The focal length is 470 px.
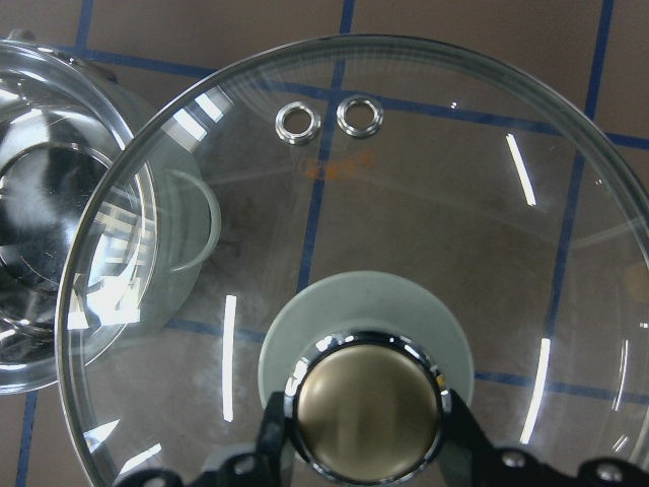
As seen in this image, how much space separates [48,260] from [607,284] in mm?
419

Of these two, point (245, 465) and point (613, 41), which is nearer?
point (245, 465)

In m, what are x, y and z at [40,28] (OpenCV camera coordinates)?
(-0.273, -0.199, 0.436)

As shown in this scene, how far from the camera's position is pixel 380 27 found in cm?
43.1

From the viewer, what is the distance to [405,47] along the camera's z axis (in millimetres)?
176

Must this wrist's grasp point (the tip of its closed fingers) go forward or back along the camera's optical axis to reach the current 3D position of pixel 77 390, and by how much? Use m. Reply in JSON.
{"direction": "forward", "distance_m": 0.027}

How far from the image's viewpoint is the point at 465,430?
12.7 cm

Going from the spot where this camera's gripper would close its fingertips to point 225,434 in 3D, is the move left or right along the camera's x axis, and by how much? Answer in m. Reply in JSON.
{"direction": "left", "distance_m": 0.060}

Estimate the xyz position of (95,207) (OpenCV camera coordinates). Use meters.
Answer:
(-0.092, -0.013, 0.182)

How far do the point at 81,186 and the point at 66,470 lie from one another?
28.3 cm

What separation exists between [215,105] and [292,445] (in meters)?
0.130

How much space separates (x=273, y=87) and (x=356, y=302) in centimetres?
9.7

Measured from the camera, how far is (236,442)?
0.219 metres

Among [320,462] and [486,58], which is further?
[486,58]

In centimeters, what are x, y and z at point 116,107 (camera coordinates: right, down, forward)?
(-14.2, -8.8, 30.9)

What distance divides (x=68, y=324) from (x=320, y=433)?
118 millimetres

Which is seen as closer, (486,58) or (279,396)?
(279,396)

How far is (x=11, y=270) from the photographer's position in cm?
40.2

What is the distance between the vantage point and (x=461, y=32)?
430 mm

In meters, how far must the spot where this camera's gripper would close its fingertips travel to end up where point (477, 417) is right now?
0.126

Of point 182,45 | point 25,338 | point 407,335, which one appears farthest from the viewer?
point 182,45

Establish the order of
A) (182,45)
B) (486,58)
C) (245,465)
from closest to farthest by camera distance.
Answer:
(245,465) → (486,58) → (182,45)

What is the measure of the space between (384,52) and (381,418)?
0.429 ft

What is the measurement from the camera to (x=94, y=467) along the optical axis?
0.183 metres

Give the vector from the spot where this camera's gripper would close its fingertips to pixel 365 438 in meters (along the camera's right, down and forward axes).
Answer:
(-0.002, -0.008, -0.036)

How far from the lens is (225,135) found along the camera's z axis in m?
0.199

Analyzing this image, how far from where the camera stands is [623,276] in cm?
20.2
